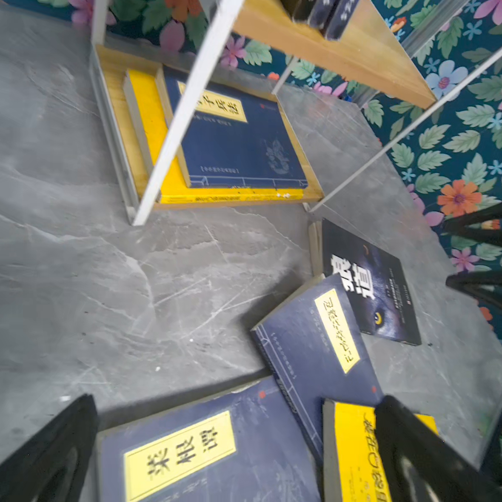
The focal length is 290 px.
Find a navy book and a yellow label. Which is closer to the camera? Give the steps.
Navy book: pixel (309, 337), depth ≈ 32.1 cm
Yellow label: pixel (162, 462), depth ≈ 20.7 cm
Comparison: 20.7 < 32.1
Closer to the camera: yellow label
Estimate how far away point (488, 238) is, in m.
0.280
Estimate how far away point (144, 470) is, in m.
0.199
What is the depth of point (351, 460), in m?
0.279
